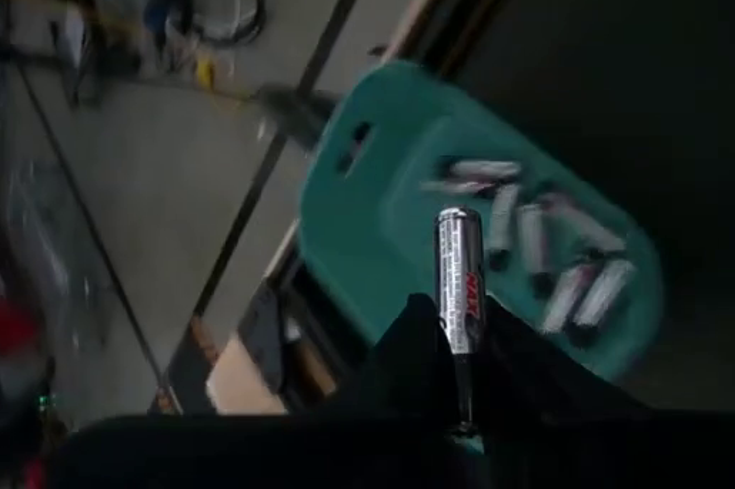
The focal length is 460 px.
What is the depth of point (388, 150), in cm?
24.1
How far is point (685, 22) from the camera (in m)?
0.182
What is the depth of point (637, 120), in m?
0.194
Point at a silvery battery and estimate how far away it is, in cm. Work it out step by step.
Pixel: (457, 281)
Edge pixels: (458, 207), (462, 352)
Span in pixels = sqrt((462 - 458)^2 + (352 - 207)^2) = 145 px
Real span: about 3.0 cm
Distance from the camera = focal length * real span / span in pixels = 460 * 3.0 / 145 = 9.5 cm
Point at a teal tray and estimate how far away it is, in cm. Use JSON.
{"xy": [368, 220], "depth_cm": 25.9}
